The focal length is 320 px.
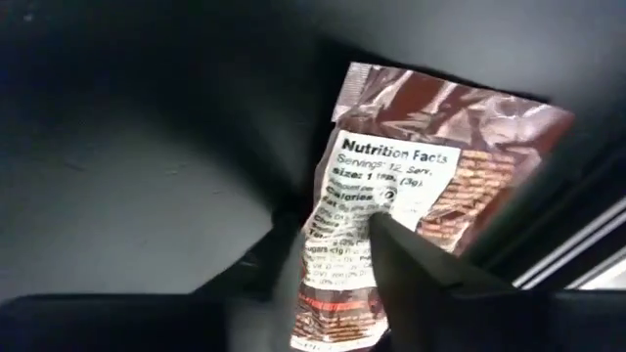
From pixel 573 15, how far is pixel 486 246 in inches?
3.60

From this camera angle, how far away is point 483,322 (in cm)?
4.8

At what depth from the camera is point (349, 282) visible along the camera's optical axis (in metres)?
0.12

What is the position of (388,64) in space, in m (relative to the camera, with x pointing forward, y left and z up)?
(0.075, -0.018, 0.026)

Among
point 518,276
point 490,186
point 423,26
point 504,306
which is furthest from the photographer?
point 518,276

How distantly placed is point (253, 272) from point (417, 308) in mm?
37

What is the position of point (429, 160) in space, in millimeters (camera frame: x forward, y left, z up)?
(95, -35, 4)

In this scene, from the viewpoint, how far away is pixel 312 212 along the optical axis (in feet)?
0.32

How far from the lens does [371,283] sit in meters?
0.12

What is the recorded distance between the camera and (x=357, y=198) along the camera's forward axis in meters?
0.10

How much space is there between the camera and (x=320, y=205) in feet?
0.32

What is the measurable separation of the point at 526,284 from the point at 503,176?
6.0 centimetres

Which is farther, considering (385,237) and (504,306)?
(385,237)

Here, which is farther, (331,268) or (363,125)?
(331,268)

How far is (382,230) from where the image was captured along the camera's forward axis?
9.1 centimetres

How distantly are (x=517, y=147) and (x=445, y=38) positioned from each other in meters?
0.05

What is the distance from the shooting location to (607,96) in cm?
8.6

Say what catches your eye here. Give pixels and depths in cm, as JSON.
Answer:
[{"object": "orange-brown spice packet", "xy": [411, 167], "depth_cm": 9.5}]
